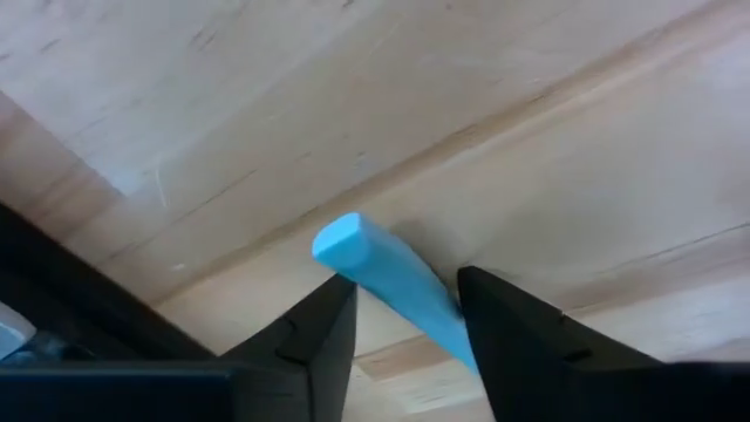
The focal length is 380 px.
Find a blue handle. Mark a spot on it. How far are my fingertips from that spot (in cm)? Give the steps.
Where the fingertips would meet: at (413, 281), depth ≈ 11.0 cm
Blue handle: at (391, 281), depth ≈ 8.8 cm
Forward = object depth - fingertip depth = 8.8 - 11.0 = -2.2 cm
Right of the fingertips ≈ -0.7 cm
Down from the fingertips ≈ -0.3 cm
Straight-line distance = √(forward² + right² + down²) = √((-2.2)² + (-0.7)² + (-0.3)²) = 2.3 cm
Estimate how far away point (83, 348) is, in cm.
11.1
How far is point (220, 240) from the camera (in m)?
0.110
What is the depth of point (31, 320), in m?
0.104
